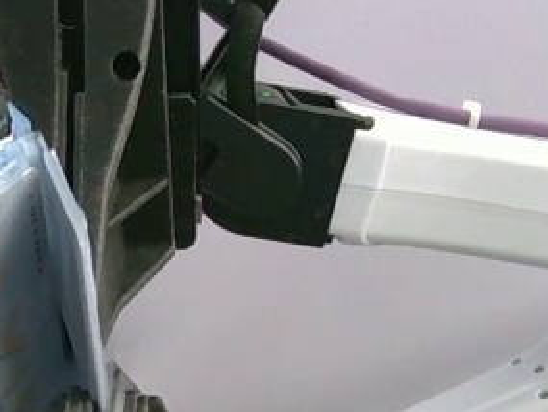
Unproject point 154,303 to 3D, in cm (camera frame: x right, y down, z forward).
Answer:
(-11.1, 9.0, 69.6)

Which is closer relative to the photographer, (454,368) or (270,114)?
(270,114)

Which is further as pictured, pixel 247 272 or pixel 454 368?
pixel 454 368

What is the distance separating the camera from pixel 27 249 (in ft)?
0.478

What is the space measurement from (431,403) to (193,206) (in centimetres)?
23.6

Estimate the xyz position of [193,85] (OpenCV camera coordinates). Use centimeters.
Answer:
(-2.7, -3.9, 25.3)

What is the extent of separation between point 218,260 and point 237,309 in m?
0.053

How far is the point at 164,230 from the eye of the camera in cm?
24.3

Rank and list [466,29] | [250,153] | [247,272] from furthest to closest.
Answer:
[247,272] > [466,29] > [250,153]

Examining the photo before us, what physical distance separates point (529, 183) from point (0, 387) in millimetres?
270

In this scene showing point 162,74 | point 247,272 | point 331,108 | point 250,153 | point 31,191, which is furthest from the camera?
point 247,272

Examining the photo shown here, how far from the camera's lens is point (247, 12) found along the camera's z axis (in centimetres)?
30.0

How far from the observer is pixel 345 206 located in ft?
1.102

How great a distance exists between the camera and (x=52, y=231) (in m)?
0.150

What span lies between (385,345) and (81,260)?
63.0cm

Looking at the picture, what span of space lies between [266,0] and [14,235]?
0.194 meters

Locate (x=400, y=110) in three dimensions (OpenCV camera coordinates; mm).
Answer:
(59, -44, 385)

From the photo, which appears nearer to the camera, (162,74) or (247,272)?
(162,74)

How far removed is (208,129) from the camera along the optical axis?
0.302 m

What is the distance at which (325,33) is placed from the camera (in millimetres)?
638

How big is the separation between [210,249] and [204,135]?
390mm

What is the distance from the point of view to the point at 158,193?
0.238 metres

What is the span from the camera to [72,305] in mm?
146
